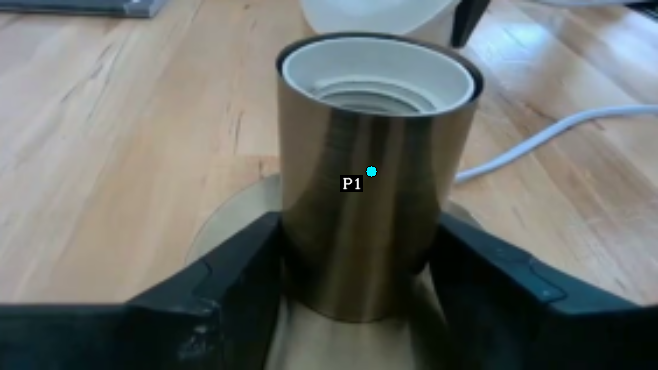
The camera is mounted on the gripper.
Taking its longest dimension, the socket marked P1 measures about 3.2 inches.
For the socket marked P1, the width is 1.5 inches.
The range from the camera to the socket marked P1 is 2.9 inches.
